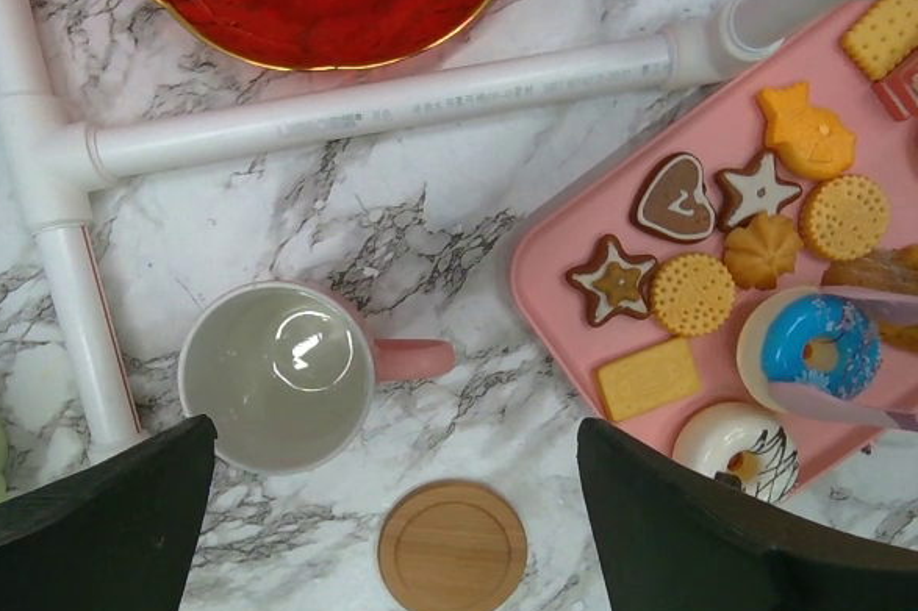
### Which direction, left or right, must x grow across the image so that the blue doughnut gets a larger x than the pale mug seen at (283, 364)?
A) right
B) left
A) right

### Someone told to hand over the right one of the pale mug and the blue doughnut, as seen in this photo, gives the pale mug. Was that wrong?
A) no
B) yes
B) yes

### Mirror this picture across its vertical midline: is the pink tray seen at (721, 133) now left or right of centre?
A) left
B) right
A) left

